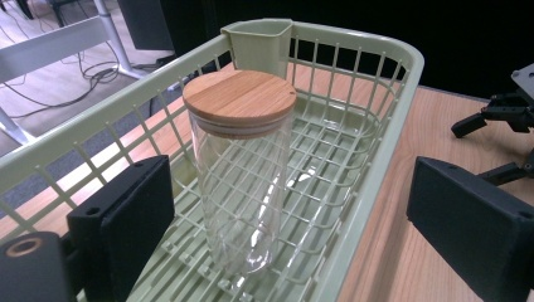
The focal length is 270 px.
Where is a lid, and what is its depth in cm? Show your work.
Position in the image: (238, 101)
Opposite edges: (185, 104), (294, 104)
Size in the image = 294 - 185 = 109 px
True size ≈ 5.9 cm
Depth = focal length · true size / size in the image = 270 · 5.9 / 109 = 14.6 cm
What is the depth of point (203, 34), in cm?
165.0
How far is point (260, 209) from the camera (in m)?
0.181
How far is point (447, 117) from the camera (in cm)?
44.6
